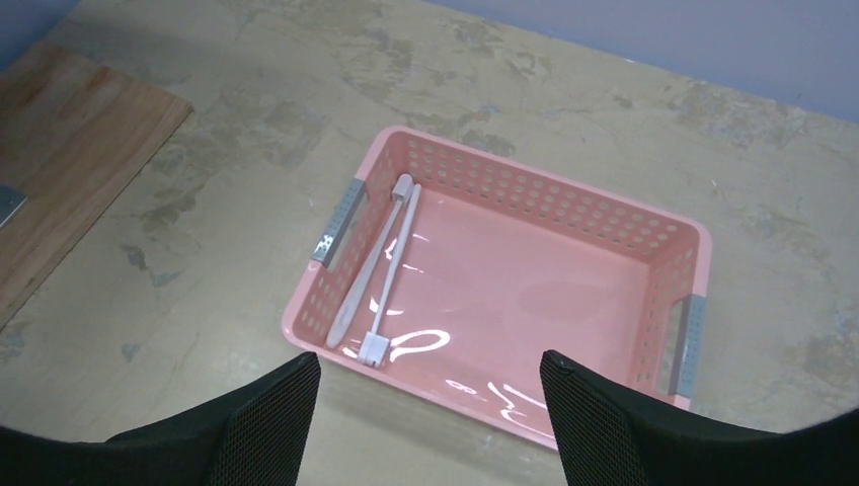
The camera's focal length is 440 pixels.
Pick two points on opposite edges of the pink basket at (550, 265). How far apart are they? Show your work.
Real span ≈ 29.7 cm
Edge pixels: (324, 235), (697, 359)
Span in the image = √((697 - 324)² + (359 - 235)²) = 393 px
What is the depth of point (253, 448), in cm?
9.0
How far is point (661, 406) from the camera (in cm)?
8.9
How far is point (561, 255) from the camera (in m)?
0.437
